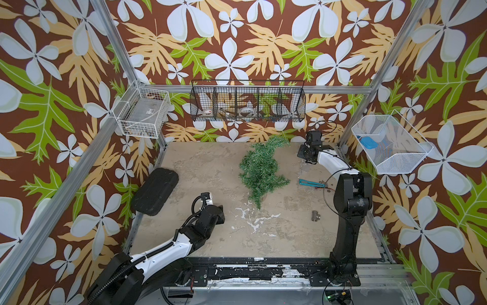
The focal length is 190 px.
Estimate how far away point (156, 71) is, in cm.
90.4
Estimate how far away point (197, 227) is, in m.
0.669
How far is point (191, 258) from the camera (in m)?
0.818
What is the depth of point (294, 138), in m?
1.245
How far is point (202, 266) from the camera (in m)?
0.783
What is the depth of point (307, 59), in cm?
85.4
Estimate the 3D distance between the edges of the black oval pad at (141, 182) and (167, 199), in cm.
16.4
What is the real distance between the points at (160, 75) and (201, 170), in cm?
53.9
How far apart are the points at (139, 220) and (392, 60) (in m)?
1.425
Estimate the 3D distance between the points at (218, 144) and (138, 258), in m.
0.859
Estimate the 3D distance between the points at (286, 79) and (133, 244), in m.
1.069
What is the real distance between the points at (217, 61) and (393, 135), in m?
0.861
